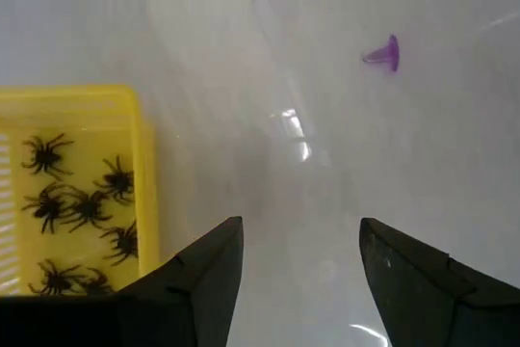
how far from the yellow basket @ (146, 165) are the gripper tips right now
Tell me briefly.
The fingertips are 0.096 m from the yellow basket @ (146, 165).

